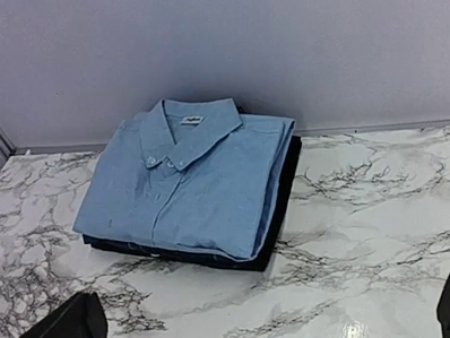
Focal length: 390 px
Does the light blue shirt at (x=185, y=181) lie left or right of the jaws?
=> Looks like left.
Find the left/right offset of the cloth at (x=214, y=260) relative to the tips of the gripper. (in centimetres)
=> Just about 5.4 centimetres left.
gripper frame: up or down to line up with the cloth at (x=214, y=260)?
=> To aim directly at the cloth at (x=214, y=260), the end effector must shift, in its own frame, down.
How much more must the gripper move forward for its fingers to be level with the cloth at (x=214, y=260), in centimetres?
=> 25.6 centimetres more.
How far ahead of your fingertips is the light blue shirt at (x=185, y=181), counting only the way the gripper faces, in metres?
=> 0.342 metres from the fingertips.
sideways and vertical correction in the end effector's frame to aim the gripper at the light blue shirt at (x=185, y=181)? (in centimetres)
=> It's 9.4 centimetres left and 19.3 centimetres down in the gripper's frame.
